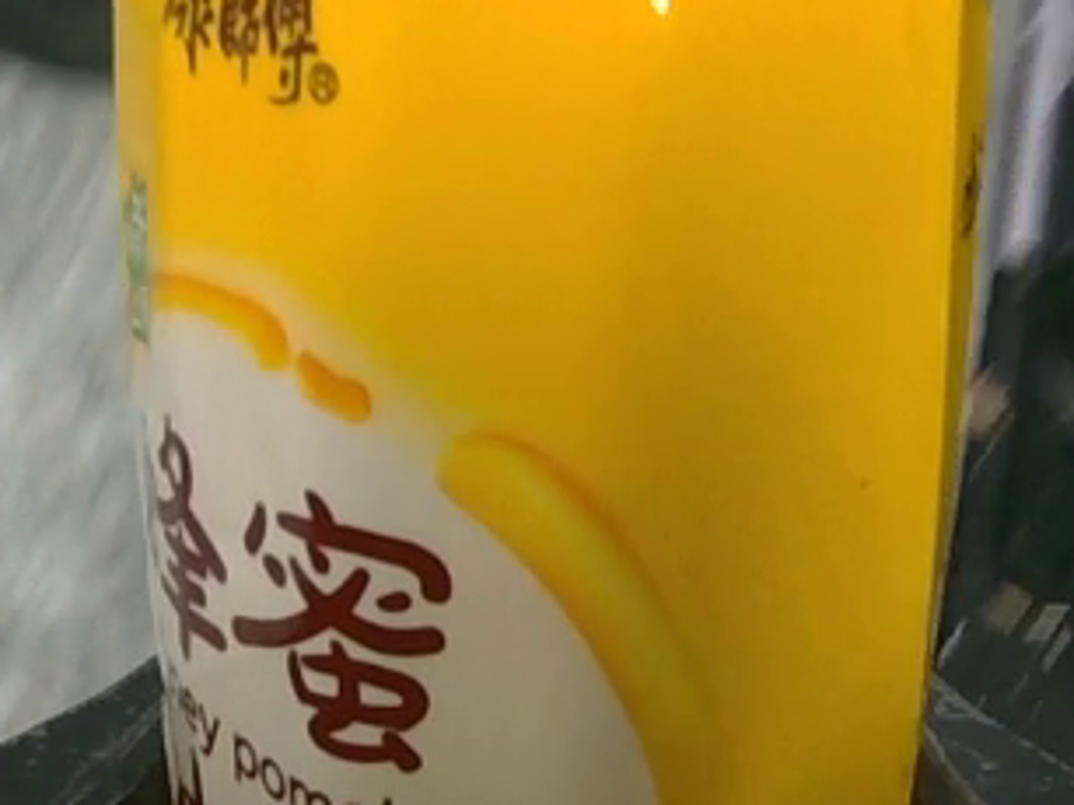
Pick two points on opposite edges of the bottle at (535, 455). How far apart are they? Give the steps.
Actual size ≈ 4.4 cm
Opposite edges: (145, 455), (953, 455)
Apparent size = 953 - 145 = 808 px
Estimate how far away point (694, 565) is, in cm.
6.7
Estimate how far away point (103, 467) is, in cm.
33.8
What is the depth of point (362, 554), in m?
0.066
